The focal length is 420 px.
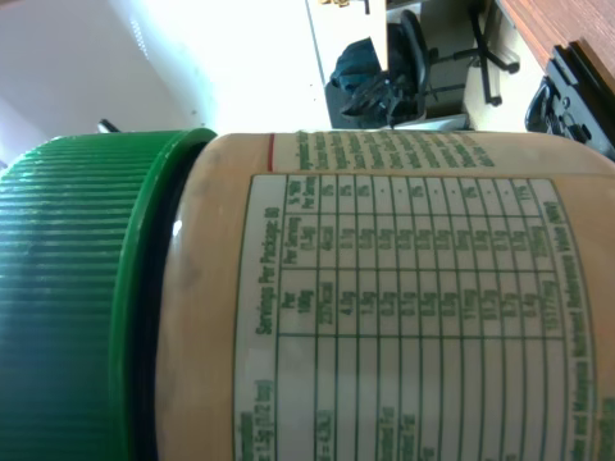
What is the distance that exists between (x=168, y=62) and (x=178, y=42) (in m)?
0.156

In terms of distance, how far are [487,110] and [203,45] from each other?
1.873 metres

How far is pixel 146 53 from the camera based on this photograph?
2621 millimetres

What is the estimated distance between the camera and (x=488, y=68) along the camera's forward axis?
2429 millimetres

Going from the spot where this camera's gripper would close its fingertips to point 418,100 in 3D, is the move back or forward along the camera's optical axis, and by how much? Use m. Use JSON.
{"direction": "forward", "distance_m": 2.491}

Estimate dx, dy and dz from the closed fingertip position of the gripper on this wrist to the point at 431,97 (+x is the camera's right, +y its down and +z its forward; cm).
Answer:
(87.2, -97.3, 279.4)

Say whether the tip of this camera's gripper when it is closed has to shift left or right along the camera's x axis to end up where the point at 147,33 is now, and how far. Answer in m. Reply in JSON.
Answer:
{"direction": "left", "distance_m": 0.957}

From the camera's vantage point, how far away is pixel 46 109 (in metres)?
2.612

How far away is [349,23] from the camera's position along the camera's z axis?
2796mm

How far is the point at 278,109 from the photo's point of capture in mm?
3189

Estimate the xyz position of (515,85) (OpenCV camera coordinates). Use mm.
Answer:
(1126, -786, 2173)

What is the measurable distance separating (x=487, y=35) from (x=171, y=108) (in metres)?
2.100

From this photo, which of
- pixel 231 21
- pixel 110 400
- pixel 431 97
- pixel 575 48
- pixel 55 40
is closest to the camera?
pixel 110 400

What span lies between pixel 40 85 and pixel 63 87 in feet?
0.378

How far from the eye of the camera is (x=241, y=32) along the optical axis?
2691mm

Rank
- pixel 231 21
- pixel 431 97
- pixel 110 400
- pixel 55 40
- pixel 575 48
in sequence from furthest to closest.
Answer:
pixel 431 97 > pixel 231 21 > pixel 55 40 > pixel 575 48 > pixel 110 400

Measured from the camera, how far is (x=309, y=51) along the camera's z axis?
294.4 cm

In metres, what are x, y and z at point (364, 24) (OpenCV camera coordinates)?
(0.374, -1.340, 2.674)

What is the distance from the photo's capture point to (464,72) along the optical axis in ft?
9.000

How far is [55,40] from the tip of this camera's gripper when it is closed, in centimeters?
288.3

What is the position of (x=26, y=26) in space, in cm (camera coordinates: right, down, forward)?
(-149.5, -109.0, 227.1)

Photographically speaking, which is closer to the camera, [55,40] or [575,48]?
[575,48]

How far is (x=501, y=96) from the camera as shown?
7.786 ft

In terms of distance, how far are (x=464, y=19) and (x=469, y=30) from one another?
69mm

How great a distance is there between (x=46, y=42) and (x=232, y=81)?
1.086 metres

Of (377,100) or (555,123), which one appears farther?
(377,100)

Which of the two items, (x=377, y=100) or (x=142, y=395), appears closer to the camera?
(x=142, y=395)
